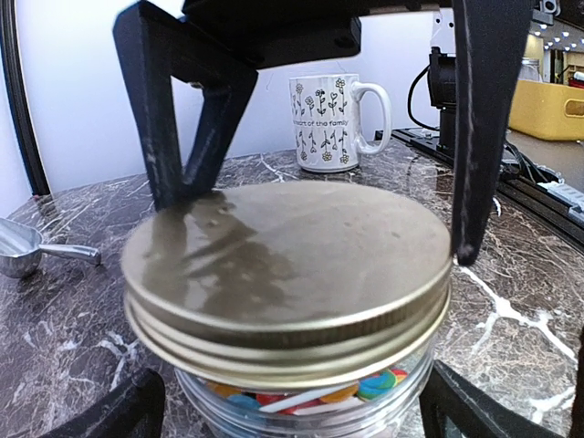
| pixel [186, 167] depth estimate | 0.114 meters. |
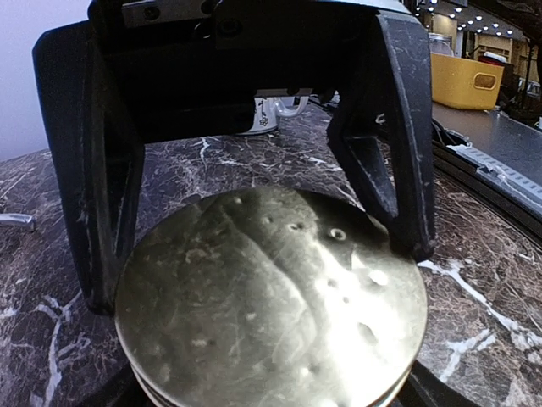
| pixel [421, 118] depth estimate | 0.072 meters. |
